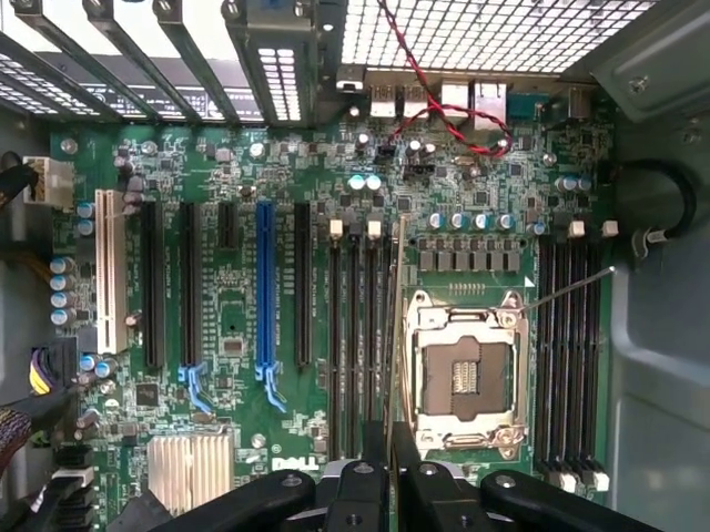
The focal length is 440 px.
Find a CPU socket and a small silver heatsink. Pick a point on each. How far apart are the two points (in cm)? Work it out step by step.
CPU socket: at (465, 376), depth ≈ 25.9 cm
Small silver heatsink: at (191, 469), depth ≈ 24.3 cm
Offset in the image plane ≈ 16.5 cm
Depth offset = 25.9 - 24.3 = 1.6 cm
Straight-line distance = sqrt(offset in the image plane^2 + depth offset^2) = sqrt(16.5^2 + 1.6^2) = 16.6 cm
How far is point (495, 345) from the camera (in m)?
0.259
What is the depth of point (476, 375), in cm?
26.0
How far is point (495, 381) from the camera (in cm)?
26.0
